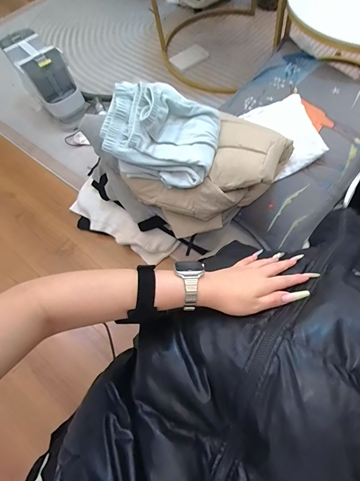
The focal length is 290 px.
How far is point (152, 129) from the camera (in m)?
0.630
